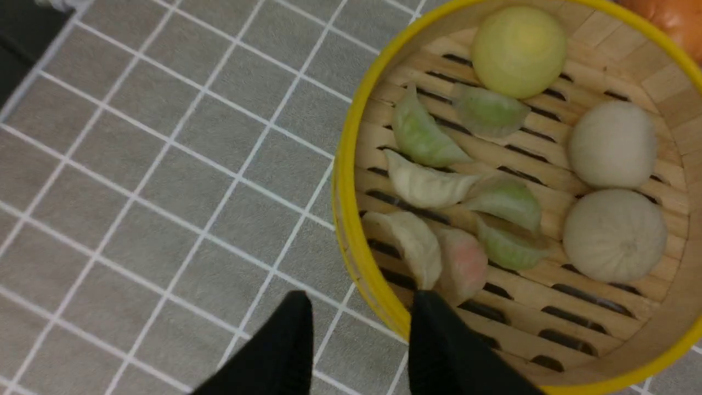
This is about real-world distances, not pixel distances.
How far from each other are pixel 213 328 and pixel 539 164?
208 millimetres

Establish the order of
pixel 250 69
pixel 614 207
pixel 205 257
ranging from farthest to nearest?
pixel 250 69 → pixel 205 257 → pixel 614 207

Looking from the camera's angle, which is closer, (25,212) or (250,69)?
(25,212)

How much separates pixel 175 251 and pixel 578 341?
22.8 cm

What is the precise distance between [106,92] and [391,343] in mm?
229

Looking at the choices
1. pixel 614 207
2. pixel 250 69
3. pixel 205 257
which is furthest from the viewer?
pixel 250 69

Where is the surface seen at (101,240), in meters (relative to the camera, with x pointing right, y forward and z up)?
(-0.142, 0.279, -0.021)

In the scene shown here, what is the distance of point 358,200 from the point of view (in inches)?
10.73

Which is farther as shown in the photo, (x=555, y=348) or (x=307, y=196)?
(x=307, y=196)

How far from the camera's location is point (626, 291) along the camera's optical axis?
27.7 cm

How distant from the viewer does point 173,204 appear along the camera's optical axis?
291mm

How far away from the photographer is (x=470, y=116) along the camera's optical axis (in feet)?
0.939

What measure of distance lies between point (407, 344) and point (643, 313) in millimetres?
130

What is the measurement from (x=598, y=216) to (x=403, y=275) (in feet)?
0.343

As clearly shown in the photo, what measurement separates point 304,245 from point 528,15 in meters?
0.183

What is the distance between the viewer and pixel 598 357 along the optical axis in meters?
0.265

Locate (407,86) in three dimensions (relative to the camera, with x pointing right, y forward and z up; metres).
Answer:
(0.032, 0.292, 0.069)

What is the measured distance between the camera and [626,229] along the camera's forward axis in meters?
0.246

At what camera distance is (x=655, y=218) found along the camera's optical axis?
24.9 centimetres

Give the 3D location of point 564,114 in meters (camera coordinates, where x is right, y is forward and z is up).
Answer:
(0.126, 0.298, 0.053)

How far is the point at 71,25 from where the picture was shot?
1.017 ft

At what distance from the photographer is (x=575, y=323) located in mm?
271
